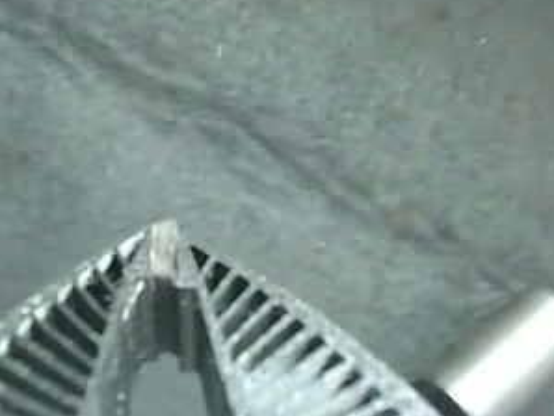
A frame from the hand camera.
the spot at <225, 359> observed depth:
4.1 in.
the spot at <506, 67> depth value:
9.7 in.
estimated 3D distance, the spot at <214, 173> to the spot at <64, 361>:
4.8 in.
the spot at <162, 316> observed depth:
4.9 in.
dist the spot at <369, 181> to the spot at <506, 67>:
2.3 in.
